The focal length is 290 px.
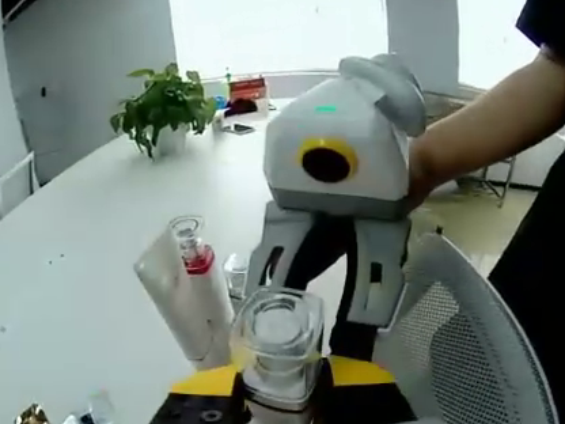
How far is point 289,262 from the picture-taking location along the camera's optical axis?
158 millimetres

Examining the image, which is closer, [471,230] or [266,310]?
[266,310]

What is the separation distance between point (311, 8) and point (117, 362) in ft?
8.177

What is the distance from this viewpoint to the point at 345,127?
0.116 m

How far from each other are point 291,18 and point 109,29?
1704mm

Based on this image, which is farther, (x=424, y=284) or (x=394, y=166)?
(x=424, y=284)

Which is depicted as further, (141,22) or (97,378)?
(141,22)

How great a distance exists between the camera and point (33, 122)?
238.5 cm

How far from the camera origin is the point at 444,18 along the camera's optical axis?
1698mm

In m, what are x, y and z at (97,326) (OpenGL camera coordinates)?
(-0.285, -0.174, -0.349)

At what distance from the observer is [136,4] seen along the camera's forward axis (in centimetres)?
184.3

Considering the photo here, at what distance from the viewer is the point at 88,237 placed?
22.21 inches

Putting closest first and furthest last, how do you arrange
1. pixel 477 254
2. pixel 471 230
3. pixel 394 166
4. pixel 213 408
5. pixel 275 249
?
pixel 213 408, pixel 394 166, pixel 275 249, pixel 477 254, pixel 471 230

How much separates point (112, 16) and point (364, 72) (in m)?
2.987

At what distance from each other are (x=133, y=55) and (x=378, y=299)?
2.848 m

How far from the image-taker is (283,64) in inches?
86.08

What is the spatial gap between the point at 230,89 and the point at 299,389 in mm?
1690

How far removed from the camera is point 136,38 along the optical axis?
2023 millimetres

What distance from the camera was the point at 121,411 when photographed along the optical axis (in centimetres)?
24.0

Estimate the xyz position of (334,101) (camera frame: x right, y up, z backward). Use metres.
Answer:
(0.024, 0.050, -0.121)

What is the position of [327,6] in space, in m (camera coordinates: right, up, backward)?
(0.393, 1.674, -1.870)

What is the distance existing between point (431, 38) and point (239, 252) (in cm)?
241.3

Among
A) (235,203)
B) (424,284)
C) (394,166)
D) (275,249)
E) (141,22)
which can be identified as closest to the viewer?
(394,166)
